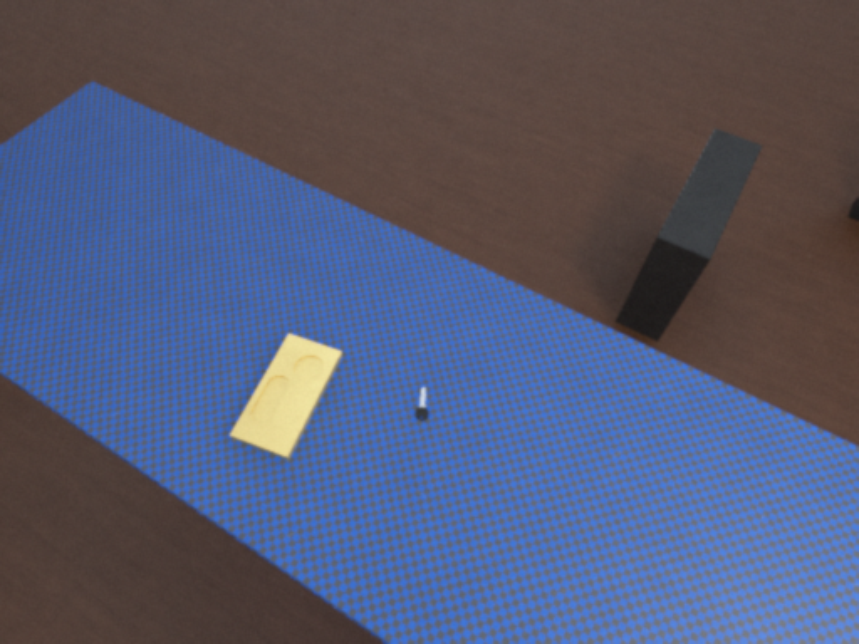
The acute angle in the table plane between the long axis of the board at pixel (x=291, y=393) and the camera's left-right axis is 69°.
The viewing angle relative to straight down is 32°.
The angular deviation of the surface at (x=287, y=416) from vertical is 89°.
